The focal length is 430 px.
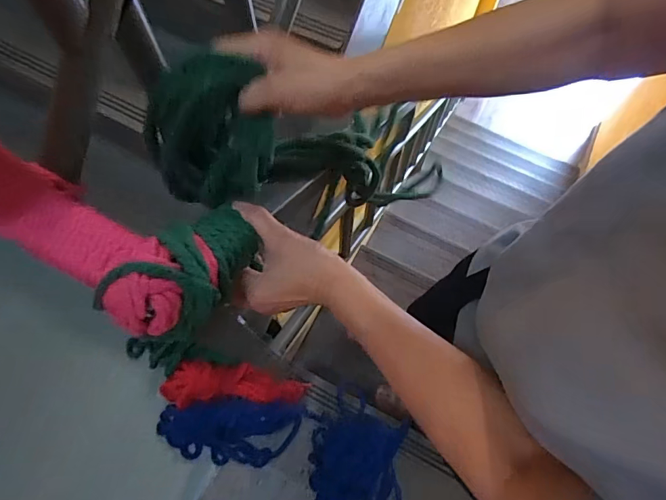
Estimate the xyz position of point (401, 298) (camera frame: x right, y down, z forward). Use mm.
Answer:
(240, 167, 1498)

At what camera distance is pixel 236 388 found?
3.556 ft

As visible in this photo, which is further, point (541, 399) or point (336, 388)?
point (336, 388)

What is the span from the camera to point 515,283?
0.318 metres

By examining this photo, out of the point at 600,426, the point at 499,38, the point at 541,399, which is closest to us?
the point at 600,426

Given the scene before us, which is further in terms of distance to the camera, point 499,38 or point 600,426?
point 499,38

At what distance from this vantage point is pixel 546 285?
0.282 meters

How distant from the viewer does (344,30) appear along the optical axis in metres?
0.813

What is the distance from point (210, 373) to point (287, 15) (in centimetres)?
84.5

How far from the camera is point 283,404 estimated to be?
42.63 inches

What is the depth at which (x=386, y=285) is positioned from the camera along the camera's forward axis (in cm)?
153.9

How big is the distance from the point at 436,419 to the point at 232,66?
0.322m

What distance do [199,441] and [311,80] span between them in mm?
986

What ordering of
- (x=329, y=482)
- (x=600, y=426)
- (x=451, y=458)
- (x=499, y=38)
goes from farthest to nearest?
(x=329, y=482) → (x=499, y=38) → (x=451, y=458) → (x=600, y=426)

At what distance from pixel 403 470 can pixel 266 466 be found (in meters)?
0.329

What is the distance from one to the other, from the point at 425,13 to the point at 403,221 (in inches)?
34.13

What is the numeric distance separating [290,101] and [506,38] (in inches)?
7.36

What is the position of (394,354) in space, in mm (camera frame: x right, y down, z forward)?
(52, 87, 365)

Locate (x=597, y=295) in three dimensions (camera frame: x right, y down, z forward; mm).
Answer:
(148, 25, 235)

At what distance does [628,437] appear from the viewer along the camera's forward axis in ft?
0.578

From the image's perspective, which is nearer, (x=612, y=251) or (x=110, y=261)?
(x=612, y=251)

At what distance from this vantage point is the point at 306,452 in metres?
1.062

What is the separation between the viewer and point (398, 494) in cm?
105.9
